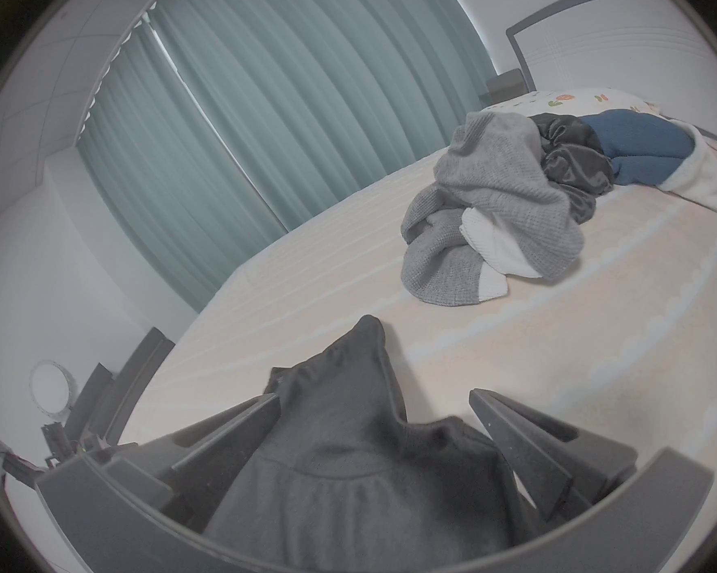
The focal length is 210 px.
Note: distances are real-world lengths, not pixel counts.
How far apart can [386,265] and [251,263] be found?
1005mm

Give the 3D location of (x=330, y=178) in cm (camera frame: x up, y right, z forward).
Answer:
(60.3, -15.8, 109.8)

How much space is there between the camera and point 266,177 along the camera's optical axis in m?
1.107

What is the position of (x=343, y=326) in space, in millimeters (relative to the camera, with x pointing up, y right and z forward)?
(-46, -18, 245)

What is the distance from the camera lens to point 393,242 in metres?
0.342

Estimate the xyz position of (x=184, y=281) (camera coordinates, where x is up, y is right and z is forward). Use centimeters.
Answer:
(5.7, -174.0, 175.3)

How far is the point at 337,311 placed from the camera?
0.897 ft

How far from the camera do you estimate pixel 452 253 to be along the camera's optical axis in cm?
20.5

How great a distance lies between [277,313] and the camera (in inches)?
14.80

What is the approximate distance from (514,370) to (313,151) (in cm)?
123.6

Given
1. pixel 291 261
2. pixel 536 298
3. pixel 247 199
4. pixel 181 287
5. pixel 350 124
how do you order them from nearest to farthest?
pixel 536 298 < pixel 291 261 < pixel 350 124 < pixel 247 199 < pixel 181 287

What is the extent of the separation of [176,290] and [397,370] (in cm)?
260.5

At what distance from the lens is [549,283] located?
0.136 metres

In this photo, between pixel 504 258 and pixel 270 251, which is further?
pixel 270 251

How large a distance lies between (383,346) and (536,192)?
172 millimetres

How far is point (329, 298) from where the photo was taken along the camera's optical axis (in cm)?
31.5

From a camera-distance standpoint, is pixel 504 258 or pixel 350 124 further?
pixel 350 124

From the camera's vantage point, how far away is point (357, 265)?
0.344m

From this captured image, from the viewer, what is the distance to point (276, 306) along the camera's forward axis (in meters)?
0.409

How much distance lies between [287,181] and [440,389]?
129.0 cm

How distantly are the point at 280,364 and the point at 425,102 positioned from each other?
1253 mm

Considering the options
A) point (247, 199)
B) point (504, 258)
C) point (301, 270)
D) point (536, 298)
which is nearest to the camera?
point (536, 298)

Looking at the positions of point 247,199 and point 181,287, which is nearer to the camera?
point 247,199
